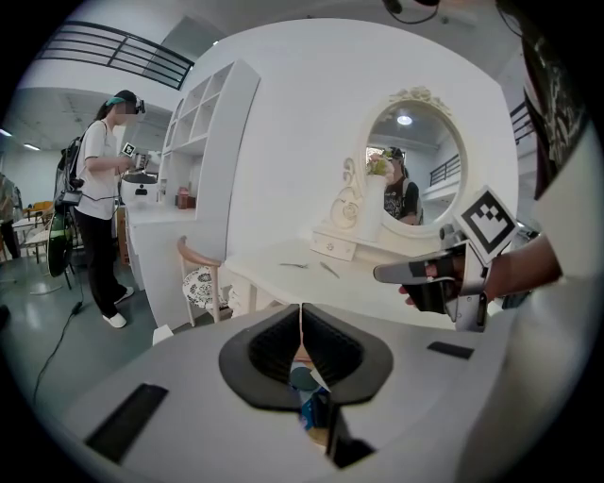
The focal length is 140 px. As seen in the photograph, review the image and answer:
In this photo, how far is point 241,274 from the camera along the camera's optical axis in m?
0.32

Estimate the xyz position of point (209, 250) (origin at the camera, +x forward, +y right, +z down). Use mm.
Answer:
(872, -619, 82)

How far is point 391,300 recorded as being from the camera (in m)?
0.29

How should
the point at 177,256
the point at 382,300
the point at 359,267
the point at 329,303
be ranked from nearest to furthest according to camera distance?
the point at 329,303, the point at 382,300, the point at 359,267, the point at 177,256

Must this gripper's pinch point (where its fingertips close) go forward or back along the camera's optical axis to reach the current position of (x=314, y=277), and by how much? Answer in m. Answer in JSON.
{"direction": "forward", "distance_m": 0.241}

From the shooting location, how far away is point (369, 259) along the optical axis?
0.56 metres

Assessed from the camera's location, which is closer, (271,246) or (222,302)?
(271,246)

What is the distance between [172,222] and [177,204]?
0.59 meters

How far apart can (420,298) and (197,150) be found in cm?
147.8

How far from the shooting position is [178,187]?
105.0 centimetres

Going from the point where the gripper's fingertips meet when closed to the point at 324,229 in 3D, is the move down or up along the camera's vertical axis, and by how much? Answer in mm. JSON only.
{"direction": "up", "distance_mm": 88}

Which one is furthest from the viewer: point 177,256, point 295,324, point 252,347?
point 177,256

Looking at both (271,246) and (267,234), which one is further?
(267,234)

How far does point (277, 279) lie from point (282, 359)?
0.24m

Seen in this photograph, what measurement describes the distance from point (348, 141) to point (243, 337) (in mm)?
745

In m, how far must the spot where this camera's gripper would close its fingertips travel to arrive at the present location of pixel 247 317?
0.05

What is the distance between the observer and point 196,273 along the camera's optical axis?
0.73m

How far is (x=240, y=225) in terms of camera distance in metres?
0.92

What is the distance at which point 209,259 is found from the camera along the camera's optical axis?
19.50 inches

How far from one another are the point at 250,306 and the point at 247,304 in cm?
1.1

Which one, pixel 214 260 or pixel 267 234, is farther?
pixel 267 234

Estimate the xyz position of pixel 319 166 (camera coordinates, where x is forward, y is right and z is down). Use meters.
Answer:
(0.640, 0.089, -0.348)

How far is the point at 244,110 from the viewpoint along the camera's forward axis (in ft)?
2.46

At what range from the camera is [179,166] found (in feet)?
3.25

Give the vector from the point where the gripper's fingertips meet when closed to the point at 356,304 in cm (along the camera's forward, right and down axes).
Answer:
(15.8, 10.6, 8.3)

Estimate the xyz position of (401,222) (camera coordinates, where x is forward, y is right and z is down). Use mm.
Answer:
(509, 410, -67)

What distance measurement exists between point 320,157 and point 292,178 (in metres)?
0.18
